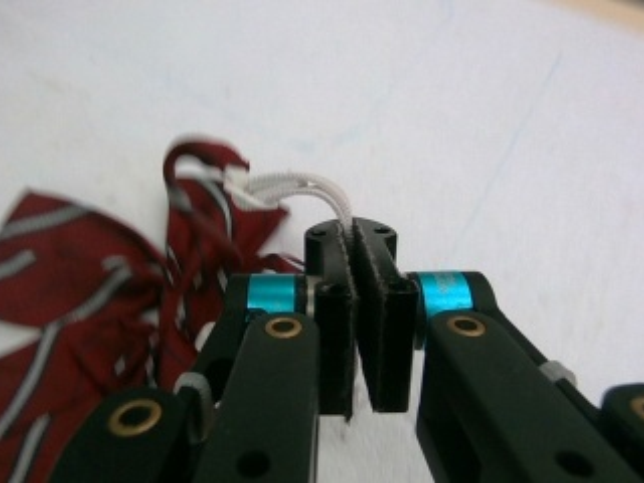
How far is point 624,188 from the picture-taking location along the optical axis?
0.22 m

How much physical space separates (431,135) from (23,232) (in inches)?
8.00

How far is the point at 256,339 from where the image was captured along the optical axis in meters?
0.07

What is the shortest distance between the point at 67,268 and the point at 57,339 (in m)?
0.03

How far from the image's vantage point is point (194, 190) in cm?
19.3

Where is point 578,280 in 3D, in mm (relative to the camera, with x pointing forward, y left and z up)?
(197, -113, -17)

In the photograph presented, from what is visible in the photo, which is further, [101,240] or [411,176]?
[411,176]

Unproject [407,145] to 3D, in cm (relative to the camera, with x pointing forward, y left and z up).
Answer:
(23.0, -4.4, 5.0)

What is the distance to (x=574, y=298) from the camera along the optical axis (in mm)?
193

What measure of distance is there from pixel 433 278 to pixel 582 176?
0.597 feet

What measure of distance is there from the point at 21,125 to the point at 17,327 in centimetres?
11.6

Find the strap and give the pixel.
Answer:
[302,188]

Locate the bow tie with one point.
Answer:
[97,292]

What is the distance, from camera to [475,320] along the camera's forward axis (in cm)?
7.4

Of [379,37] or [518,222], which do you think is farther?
[379,37]

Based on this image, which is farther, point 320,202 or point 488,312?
point 320,202

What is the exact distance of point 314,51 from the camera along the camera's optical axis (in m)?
0.27

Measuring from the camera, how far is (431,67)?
26.1 cm

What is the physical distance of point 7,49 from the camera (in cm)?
25.5
